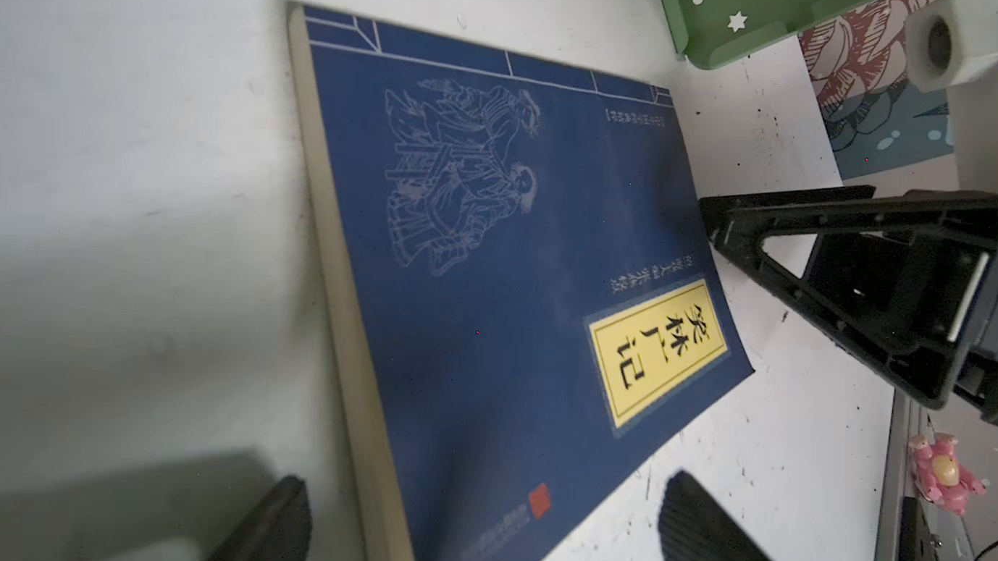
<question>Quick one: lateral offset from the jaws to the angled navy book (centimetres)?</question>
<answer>1.5 centimetres to the right.</answer>
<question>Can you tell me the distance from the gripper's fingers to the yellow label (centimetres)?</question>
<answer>About 10.3 centimetres.</answer>
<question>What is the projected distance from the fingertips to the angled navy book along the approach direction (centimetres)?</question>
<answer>About 4.6 centimetres.</answer>
